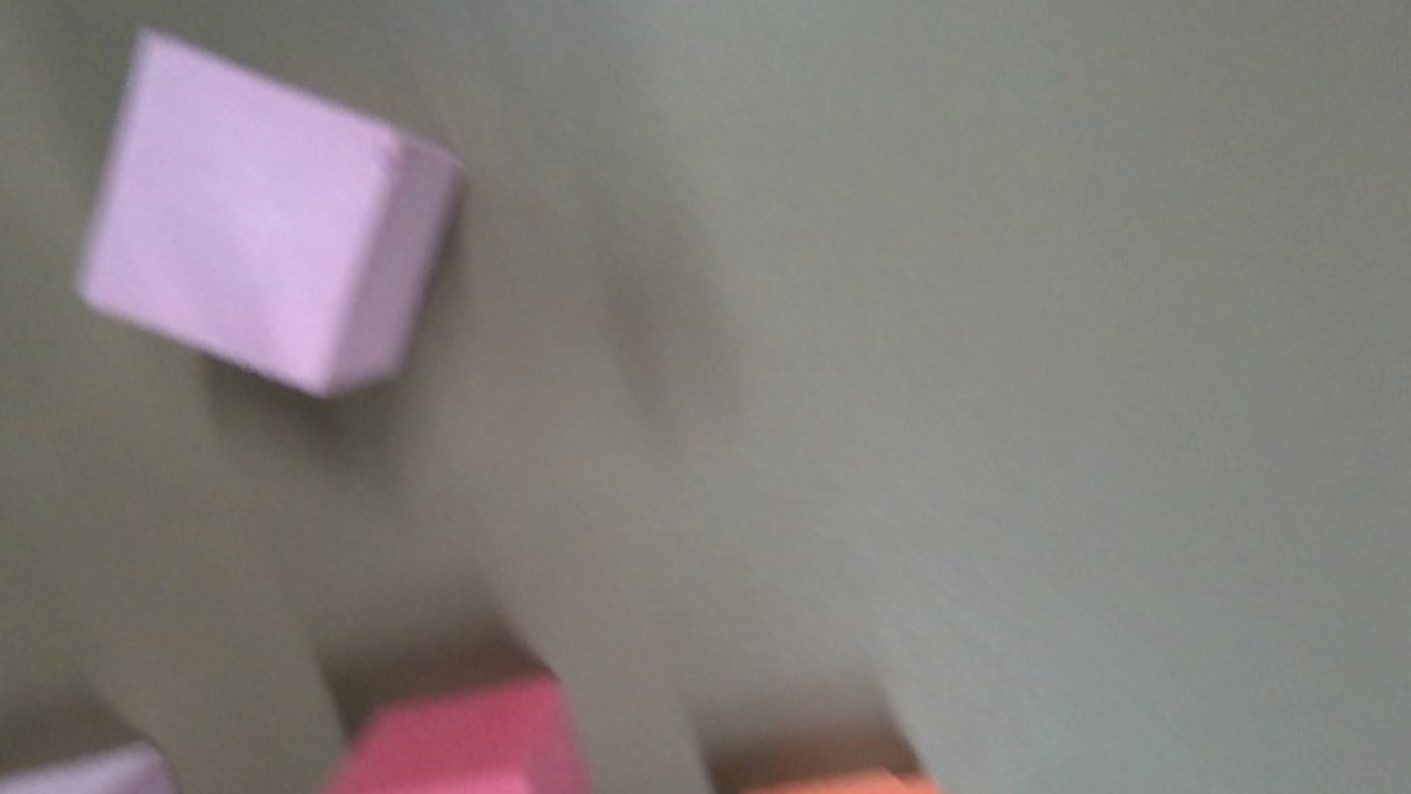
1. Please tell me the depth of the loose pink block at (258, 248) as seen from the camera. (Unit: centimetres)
approx. 22.3 cm
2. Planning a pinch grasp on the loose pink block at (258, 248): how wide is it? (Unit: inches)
approx. 3.2 in
